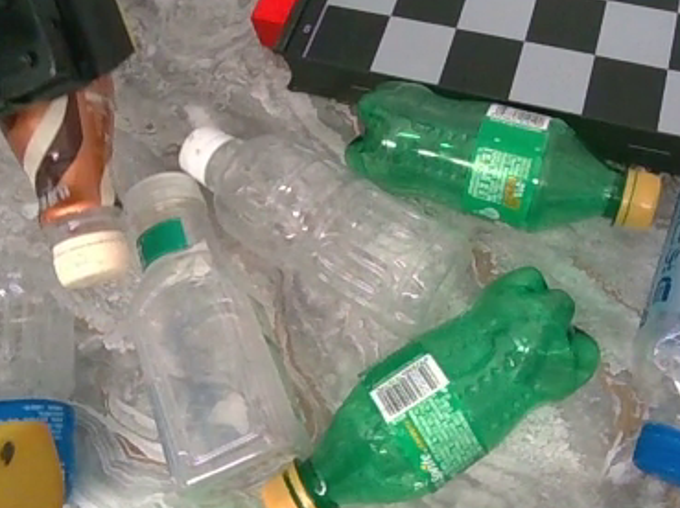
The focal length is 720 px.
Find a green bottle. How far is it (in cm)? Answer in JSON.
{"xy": [448, 394], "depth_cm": 30.5}
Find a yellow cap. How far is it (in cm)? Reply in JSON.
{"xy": [642, 192], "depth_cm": 35.5}
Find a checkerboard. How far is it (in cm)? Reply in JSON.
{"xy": [673, 21], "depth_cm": 40.4}
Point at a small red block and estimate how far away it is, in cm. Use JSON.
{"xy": [273, 11], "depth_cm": 44.2}
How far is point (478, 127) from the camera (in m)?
0.363
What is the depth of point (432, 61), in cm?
40.5
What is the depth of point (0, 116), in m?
0.282
